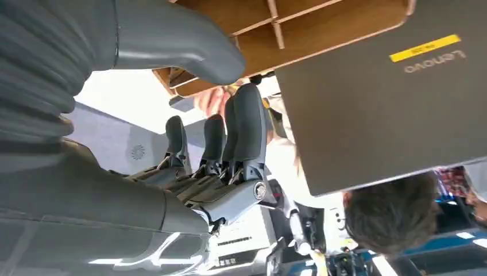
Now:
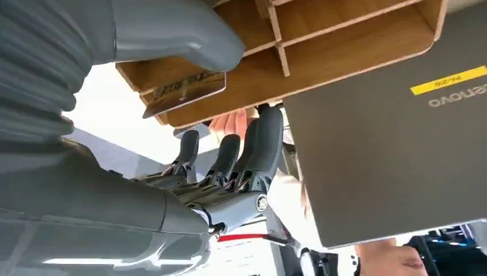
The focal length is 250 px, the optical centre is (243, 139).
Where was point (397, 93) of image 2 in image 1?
[378, 61]
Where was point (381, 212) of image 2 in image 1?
[361, 165]
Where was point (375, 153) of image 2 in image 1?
[358, 115]
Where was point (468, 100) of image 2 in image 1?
[441, 66]
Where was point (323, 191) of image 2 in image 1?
[313, 150]
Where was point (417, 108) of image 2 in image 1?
[395, 75]
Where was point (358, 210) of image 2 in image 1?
[342, 164]
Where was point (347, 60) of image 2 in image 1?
[334, 33]
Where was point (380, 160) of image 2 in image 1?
[362, 121]
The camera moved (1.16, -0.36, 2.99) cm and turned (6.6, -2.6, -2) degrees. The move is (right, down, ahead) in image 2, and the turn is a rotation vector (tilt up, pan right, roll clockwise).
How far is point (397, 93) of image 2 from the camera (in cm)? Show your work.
Same point in image 1: (378, 61)
Lens distortion: small
With the camera's turn undone = (378, 61) rotated by (-6.6, 2.6, 2) degrees = (391, 95)
Parallax in x = 391 - 397 = -6 px, too small to triangulate
Depth by eye ≈ 27.9 cm
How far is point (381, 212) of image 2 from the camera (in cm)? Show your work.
Same point in image 1: (361, 165)
Lens distortion: small
With the camera's turn undone = (361, 165) rotated by (-6.6, 2.6, 2) degrees = (376, 200)
Parallax in y = 200 - 212 = -12 px
Pixels from centre = 200 - 139 = 61 px
Depth = (focal length × move down - pixels from centre × move ahead) / parallax = (250 × (-0.36) - 61 × 2.99) / (-12) = (-90 - 182.39) / (-12) = -272.39 / (-12) = 22.7 cm
